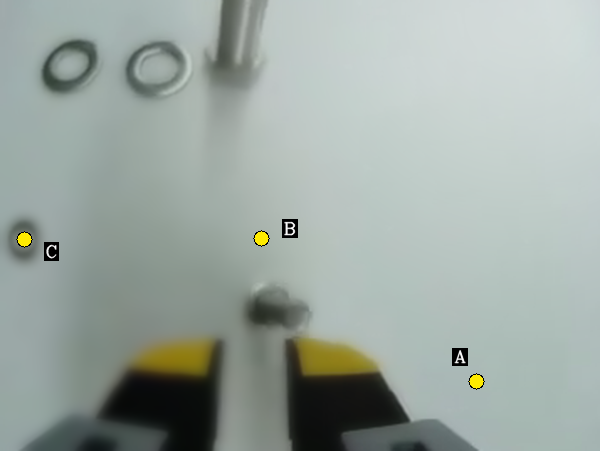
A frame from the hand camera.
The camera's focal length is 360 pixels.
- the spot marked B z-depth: 16 cm
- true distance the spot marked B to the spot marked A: 15 cm
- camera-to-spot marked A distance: 18 cm
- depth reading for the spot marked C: 13 cm
